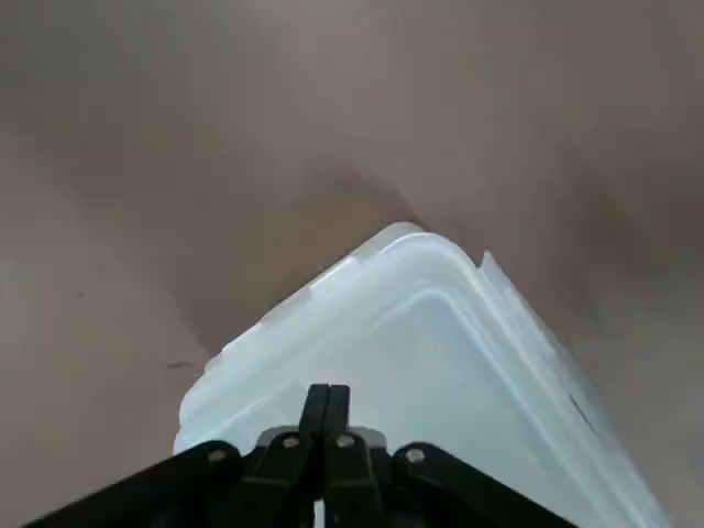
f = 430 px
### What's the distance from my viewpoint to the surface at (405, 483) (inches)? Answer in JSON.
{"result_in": 3.9}

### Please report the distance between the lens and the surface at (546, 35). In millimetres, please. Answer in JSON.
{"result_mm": 245}

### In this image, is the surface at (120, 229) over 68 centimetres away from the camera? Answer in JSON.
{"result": false}

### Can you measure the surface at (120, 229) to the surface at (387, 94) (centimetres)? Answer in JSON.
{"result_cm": 19.7}

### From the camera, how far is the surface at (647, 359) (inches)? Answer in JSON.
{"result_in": 11.4}

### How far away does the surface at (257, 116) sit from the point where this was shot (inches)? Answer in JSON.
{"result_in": 10.4}

